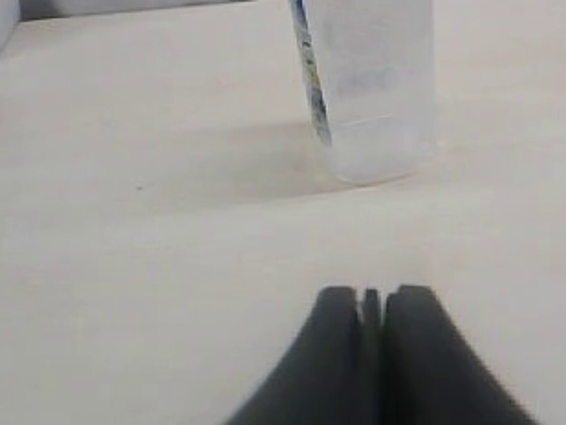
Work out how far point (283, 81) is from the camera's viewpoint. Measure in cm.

56.6

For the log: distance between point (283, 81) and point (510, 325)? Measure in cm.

25.4

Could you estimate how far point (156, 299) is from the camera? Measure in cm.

41.6

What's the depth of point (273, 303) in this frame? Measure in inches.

15.8

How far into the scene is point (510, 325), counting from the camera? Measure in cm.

36.8

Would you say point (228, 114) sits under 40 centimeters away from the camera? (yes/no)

no

